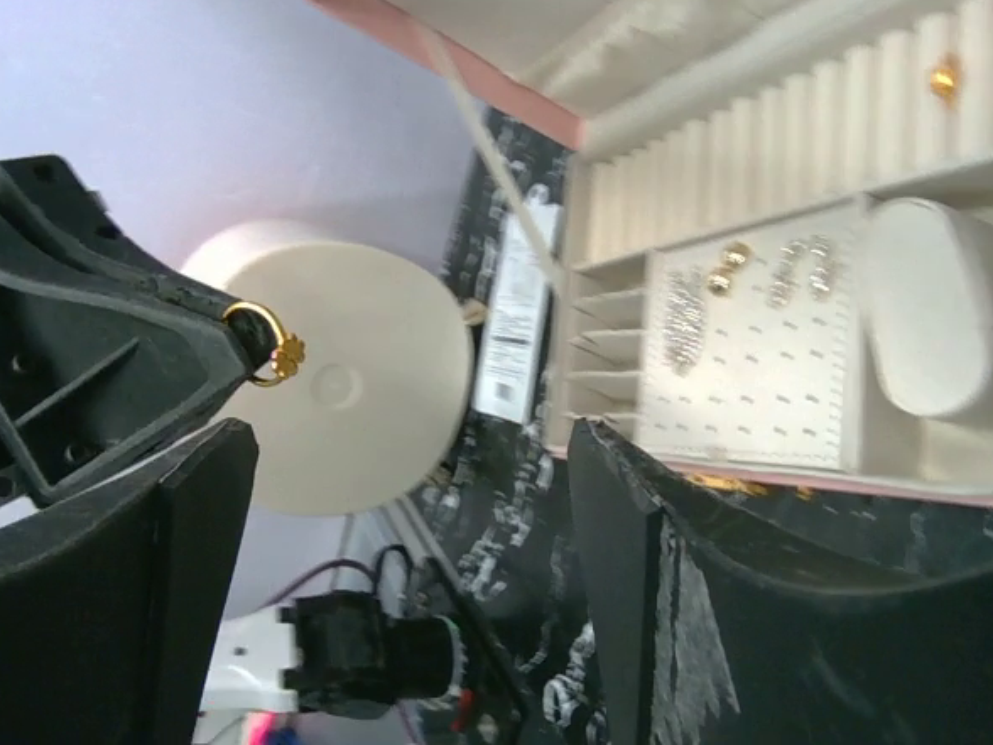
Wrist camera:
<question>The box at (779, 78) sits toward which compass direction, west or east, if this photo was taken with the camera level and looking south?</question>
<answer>west</answer>
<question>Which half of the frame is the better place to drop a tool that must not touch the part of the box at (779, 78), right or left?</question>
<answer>left</answer>
